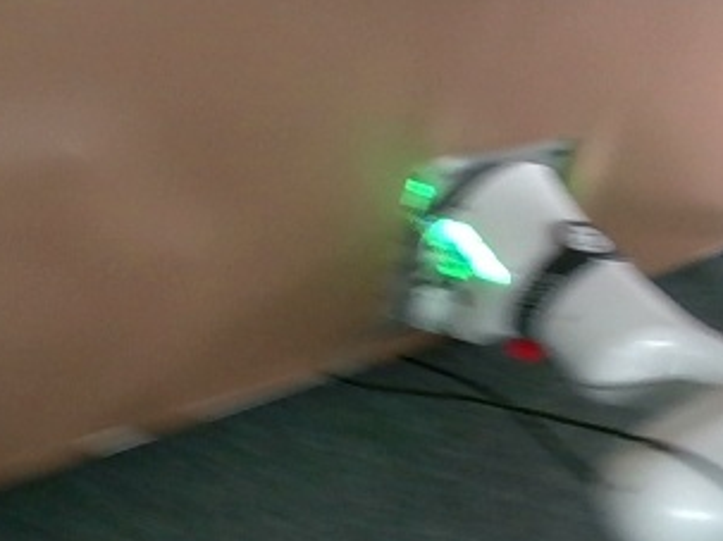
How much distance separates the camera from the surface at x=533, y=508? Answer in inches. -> The camera sees the surface at x=533, y=508 at a depth of 39.8 inches.
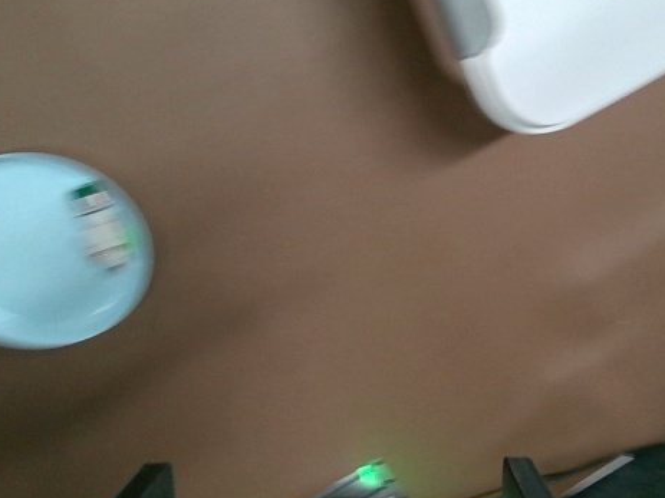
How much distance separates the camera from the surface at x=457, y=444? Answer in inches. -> The camera sees the surface at x=457, y=444 at a depth of 28.3 inches.
